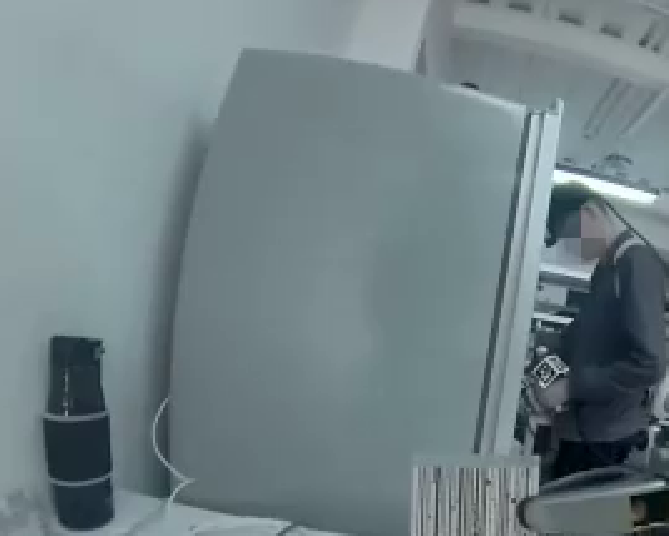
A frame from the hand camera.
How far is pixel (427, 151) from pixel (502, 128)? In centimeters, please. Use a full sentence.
Pixel (502, 128) lies at a distance from pixel (427, 151) of about 13.7 cm.
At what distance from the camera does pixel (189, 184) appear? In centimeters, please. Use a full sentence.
The camera is separated from pixel (189, 184) by 75.3 cm.
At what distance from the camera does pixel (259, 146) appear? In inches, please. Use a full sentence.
Seen from the camera, pixel (259, 146) lies at a depth of 25.4 in.
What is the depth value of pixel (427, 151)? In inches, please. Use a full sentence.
The range from the camera to pixel (427, 151) is 24.3 in.
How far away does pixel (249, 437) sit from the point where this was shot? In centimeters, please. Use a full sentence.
The estimated depth of pixel (249, 437) from the camera is 56.6 cm.
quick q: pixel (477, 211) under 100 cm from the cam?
yes
